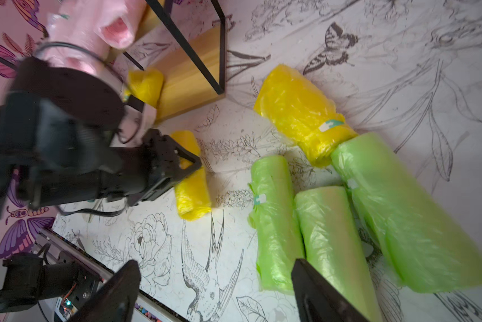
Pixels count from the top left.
**If this image were projected onto a thin translucent screen, which side of the outermost yellow roll seen at (291, 102) would the lime green roll seen at (434, 257) seem to be on, left or right, to someone standing behind the screen?**
left

**If something were placed exactly halfway between the outermost yellow roll seen at (291, 102) and the lime green roll seen at (434, 257), would it appear to the right of the outermost yellow roll seen at (291, 102)?**
yes

**Suppose both were swapped for identical balls at the same spots. Which ball would appear larger, the lime green roll seen at (434, 257) or the outermost yellow roll seen at (291, 102)?**
the lime green roll

